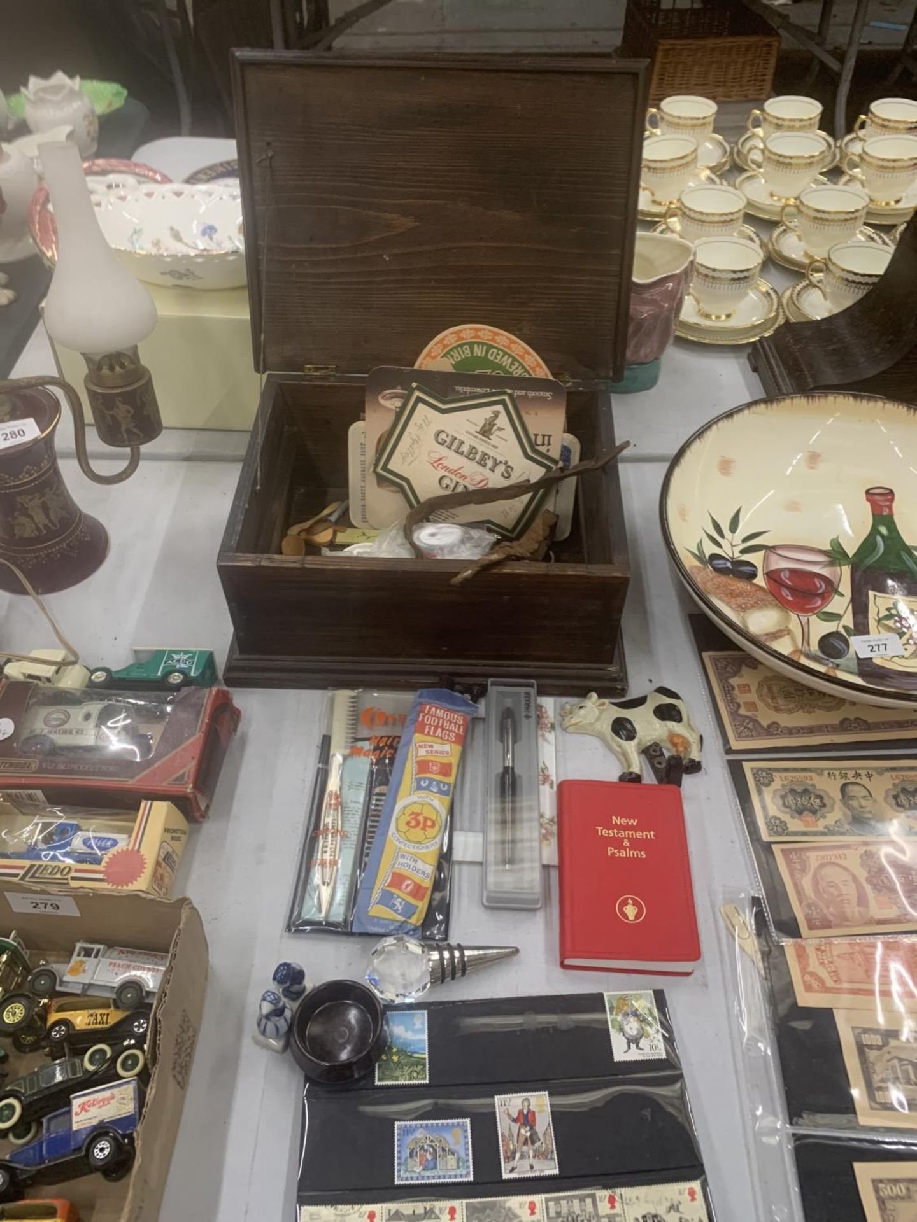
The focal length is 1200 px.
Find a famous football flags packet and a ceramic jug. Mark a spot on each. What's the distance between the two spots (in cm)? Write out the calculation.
Famous football flags packet: pixel (413, 815), depth ≈ 74.5 cm
Ceramic jug: pixel (654, 305), depth ≈ 97.8 cm
Offset across the image ≈ 41.9 cm
Depth offset = 97.8 - 74.5 = 23.3 cm
Total distance = √(offset across the image² + depth offset²) = √(41.9² + 23.3²) = 47.9 cm
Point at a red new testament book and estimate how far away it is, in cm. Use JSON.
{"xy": [624, 879], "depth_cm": 72.4}
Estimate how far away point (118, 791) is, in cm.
73.3
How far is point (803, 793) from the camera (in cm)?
77.5
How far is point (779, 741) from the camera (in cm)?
79.9
